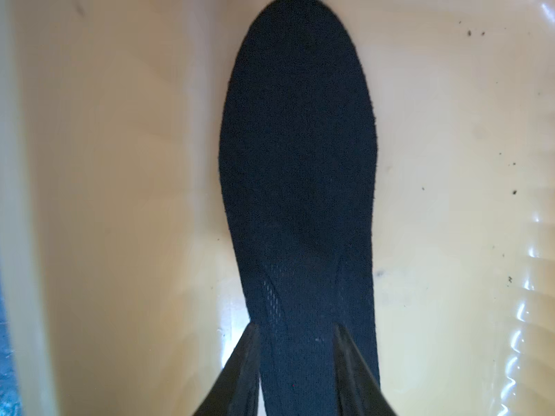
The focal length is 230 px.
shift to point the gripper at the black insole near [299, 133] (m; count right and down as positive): 0.000, -0.068
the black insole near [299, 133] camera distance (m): 0.107
